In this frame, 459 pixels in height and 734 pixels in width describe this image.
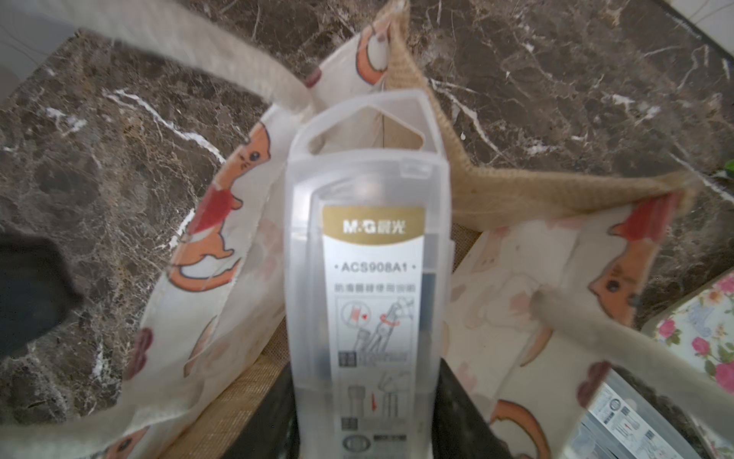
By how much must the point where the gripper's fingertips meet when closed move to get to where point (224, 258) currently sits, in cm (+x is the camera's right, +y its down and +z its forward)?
(-6.0, -3.9, 1.3)

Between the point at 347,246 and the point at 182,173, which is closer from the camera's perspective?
the point at 347,246

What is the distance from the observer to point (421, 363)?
0.072 m

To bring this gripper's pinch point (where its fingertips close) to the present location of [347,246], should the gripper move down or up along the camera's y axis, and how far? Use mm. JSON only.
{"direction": "up", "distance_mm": 47}

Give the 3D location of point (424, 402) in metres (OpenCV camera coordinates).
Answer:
(0.017, 0.047, 0.074)

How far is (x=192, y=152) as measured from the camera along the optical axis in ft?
0.817

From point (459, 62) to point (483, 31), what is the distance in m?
0.038

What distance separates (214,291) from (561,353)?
13.9 cm

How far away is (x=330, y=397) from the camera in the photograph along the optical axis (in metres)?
0.073

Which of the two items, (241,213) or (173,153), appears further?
(173,153)

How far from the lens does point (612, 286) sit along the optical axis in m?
0.092

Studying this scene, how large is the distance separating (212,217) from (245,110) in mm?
193

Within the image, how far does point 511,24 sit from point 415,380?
1.034ft

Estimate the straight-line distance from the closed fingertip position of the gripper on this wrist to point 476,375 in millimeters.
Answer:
64

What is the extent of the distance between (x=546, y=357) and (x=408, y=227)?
3.39 inches

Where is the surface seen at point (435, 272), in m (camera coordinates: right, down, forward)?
(0.018, 0.011, 0.065)

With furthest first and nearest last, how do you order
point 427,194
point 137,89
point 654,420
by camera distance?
point 137,89, point 654,420, point 427,194

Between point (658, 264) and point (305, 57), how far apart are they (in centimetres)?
36.9

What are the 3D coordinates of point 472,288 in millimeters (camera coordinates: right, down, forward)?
(75, 39, 180)

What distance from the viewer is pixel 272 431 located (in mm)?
65

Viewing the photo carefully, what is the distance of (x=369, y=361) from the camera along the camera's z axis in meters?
0.071

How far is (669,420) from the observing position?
0.655 ft

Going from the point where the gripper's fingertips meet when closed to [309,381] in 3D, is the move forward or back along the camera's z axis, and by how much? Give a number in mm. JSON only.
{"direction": "back", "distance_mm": 22}

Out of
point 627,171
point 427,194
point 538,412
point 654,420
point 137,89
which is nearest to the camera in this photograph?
point 427,194

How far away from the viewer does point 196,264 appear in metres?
0.098

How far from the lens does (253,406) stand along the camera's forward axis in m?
0.140

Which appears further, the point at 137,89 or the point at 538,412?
the point at 137,89
